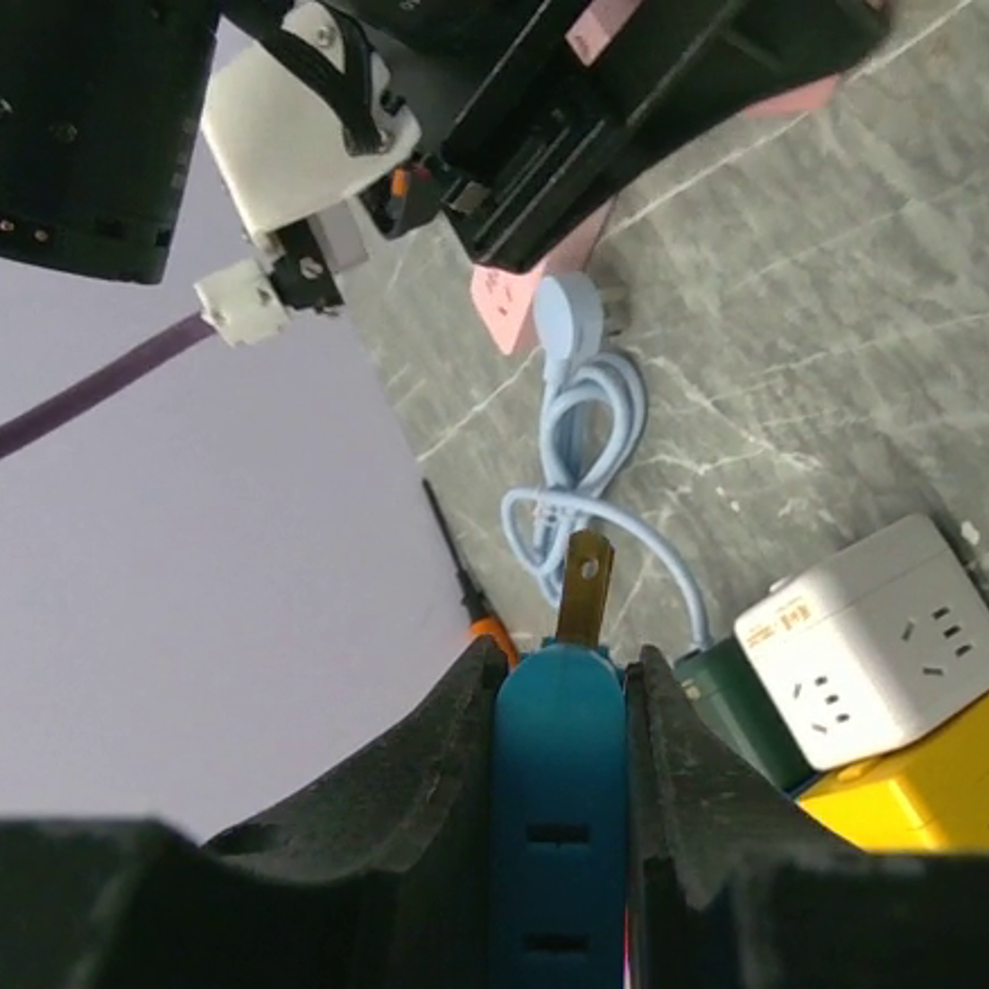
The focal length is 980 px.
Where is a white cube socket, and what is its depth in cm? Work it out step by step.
Pixel: (874, 642)
Edges: (777, 705), (974, 589)
Size in pixels = √((974 − 777)² + (705 − 589)²) = 229 px
Physical size ≈ 7.1 cm
Distance from the camera = focal length × physical size / size in pixels = 980 × 7.1 / 229 = 30.4 cm
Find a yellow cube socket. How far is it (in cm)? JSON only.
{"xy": [981, 789], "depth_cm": 27.4}
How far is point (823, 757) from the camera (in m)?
0.310
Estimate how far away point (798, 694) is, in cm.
30.8
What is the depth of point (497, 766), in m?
0.108
